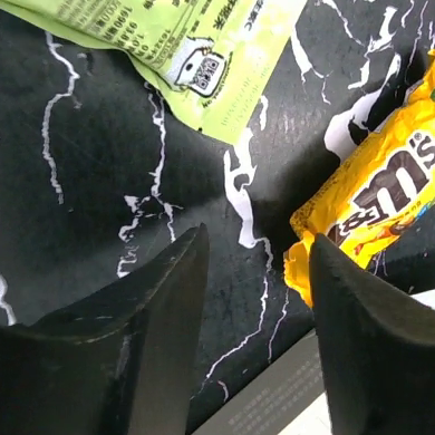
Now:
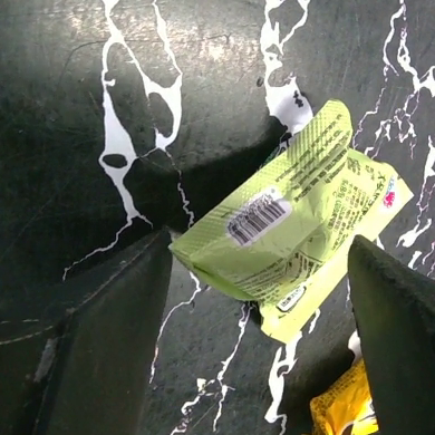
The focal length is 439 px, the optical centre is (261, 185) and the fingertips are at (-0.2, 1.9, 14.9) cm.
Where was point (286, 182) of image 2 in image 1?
out of view
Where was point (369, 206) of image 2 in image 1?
out of view
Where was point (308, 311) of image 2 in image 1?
[247, 99]
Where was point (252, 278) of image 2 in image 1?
out of view
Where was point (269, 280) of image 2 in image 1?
[102, 0]
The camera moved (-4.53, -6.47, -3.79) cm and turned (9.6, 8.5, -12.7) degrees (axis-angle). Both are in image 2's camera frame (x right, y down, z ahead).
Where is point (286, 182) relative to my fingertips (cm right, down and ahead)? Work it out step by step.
Match in image 1: out of view, so can't triangulate
Depth ≈ 14.1 cm
Right of the camera = (x - centre x) × depth / focal length = (286 - 261) × 14.1 / 439 = 0.8 cm
Down from the camera = (y - centre y) × depth / focal length = (182 - 185) × 14.1 / 439 = -0.1 cm
From the fingertips = (right, down, depth) - fingertips = (0.8, -0.1, 14.1) - (-0.2, 1.9, 14.9) = (1.0, -2.0, -0.8) cm
If I closed now, would that point be between the fingertips? no
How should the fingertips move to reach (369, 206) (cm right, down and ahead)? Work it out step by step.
Match in image 1: out of view, so can't triangulate
Depth ≈ 17.5 cm
Right of the camera = (x - centre x) × depth / focal length = (369 - 261) × 17.5 / 439 = 4.3 cm
Down from the camera = (y - centre y) × depth / focal length = (206 - 185) × 17.5 / 439 = 0.8 cm
From the fingertips = (right, down, depth) - fingertips = (4.3, 0.8, 17.5) - (-0.2, 1.9, 14.9) = (4.5, -1.1, 2.6) cm
If I closed now, would that point be between the fingertips? no
